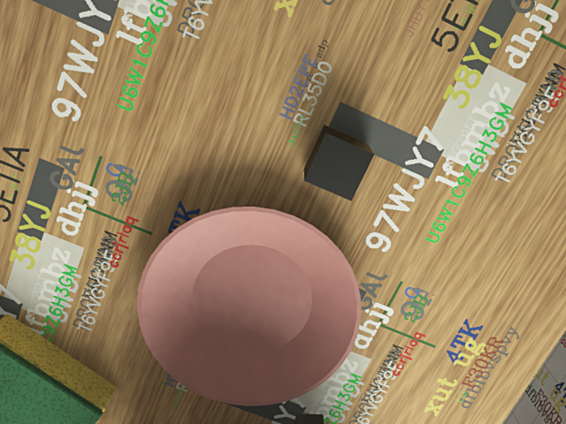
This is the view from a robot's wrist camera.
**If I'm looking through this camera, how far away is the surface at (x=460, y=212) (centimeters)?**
approximately 36.0 centimeters

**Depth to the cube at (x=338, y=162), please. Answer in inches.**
approximately 12.6 inches

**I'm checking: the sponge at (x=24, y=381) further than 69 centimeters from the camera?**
nope

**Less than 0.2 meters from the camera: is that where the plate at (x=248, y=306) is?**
nope

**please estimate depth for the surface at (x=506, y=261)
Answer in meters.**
approximately 0.370 meters

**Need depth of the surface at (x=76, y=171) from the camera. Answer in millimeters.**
approximately 362 millimeters

